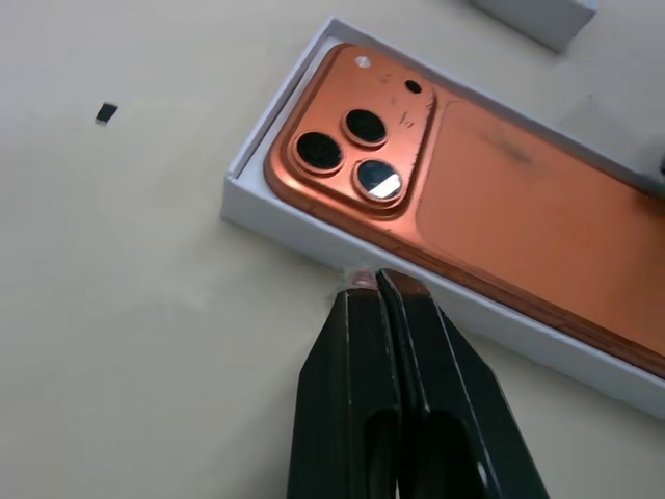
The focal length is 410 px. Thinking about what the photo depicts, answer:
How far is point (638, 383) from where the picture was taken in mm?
123

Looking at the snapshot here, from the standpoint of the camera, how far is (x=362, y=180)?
11.7 cm

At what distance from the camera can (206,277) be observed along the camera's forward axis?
0.11 meters

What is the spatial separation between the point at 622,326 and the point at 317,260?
0.10 metres

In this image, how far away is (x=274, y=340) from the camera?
0.366 feet

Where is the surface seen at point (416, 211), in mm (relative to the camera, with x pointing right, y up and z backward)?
(25, 11, -120)

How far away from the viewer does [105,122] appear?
12.4 cm

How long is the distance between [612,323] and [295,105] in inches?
4.64

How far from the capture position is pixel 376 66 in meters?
0.14

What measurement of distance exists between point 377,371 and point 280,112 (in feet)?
0.31

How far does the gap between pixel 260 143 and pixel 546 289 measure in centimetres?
9.6

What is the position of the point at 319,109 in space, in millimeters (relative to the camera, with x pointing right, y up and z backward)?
(-3, 42, -126)

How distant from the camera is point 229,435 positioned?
0.10m

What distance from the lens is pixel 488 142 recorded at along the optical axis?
144mm

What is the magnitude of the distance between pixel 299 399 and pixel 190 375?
52mm

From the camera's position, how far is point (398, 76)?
141 mm

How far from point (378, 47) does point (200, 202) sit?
0.10 metres

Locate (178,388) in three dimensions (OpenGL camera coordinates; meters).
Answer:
(-0.037, -0.035, -0.100)
